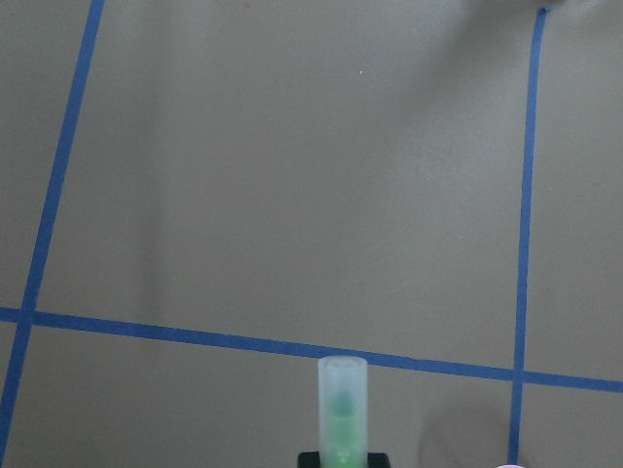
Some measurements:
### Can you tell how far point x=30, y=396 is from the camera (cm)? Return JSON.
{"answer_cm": 33}

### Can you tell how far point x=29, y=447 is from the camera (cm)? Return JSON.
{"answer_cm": 32}

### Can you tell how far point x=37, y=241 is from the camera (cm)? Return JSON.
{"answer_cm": 34}

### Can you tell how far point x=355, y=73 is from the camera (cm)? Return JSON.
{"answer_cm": 40}

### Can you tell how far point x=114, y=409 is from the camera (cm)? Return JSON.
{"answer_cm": 34}

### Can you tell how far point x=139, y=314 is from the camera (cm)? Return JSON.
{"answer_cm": 35}

